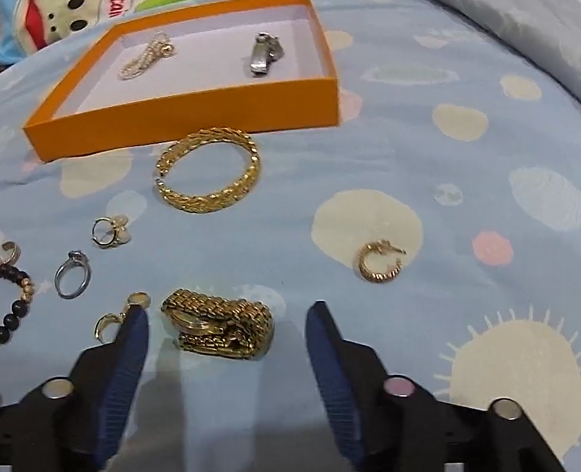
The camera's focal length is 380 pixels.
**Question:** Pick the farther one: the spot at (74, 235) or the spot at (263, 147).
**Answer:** The spot at (263, 147).

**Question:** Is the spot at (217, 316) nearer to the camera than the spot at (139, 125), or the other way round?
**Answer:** The spot at (217, 316).

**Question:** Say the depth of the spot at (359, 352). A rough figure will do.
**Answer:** 9 centimetres.

